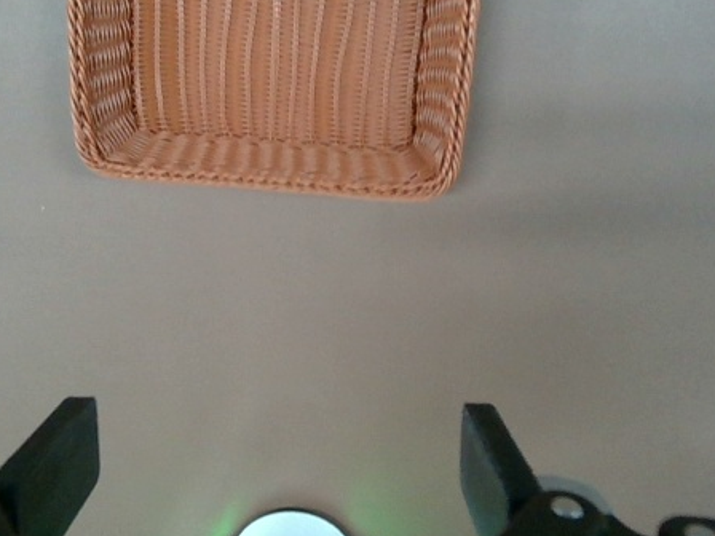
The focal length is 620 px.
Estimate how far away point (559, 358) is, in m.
0.65
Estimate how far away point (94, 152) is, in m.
0.56
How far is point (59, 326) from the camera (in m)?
0.66
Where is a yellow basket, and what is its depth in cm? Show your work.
Pixel: (270, 40)
Edges: (69, 26), (473, 56)
Apparent size = sqrt((473 - 69)^2 + (56 - 26)^2) = 405 px
Physical size ≈ 34.6 cm
Depth = focal length * physical size / apparent size = 620 * 34.6 / 405 = 53.0 cm
